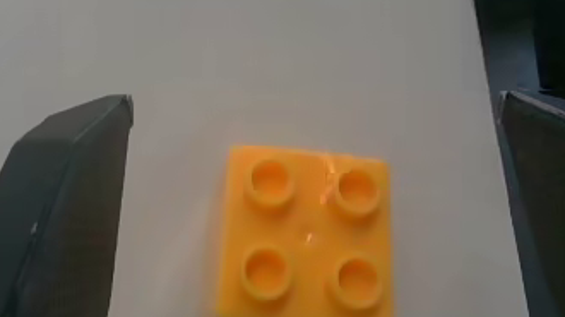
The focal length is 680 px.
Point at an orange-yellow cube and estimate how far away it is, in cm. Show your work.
Pixel: (302, 251)
Edge pixels: (214, 241), (389, 241)
Apparent size = 389 - 214 = 175 px
Actual size ≈ 3.2 cm
Depth = focal length × actual size / apparent size = 680 × 3.2 / 175 = 12.4 cm
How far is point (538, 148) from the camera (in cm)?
9.0
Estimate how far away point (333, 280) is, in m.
0.116
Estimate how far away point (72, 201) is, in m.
0.072
